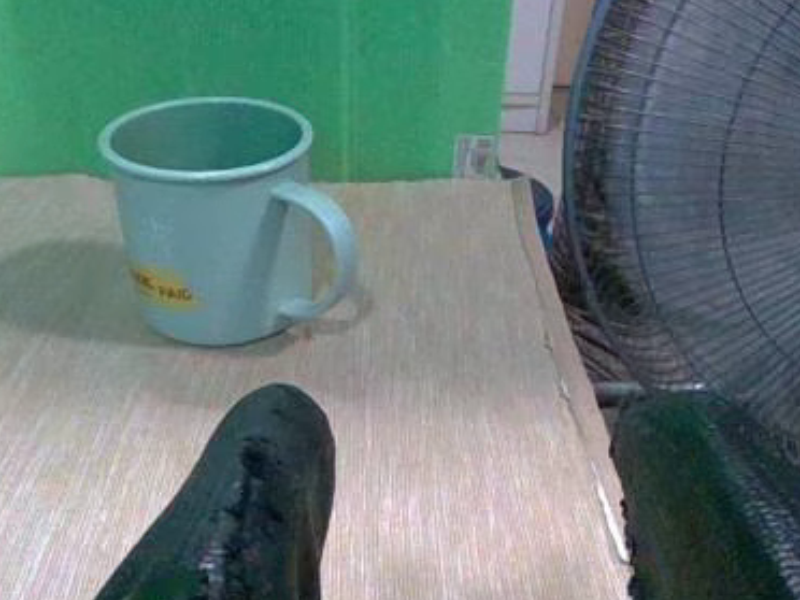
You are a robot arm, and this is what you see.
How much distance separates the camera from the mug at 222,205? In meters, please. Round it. 0.31 meters.
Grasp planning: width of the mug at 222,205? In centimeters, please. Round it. 8 centimeters.
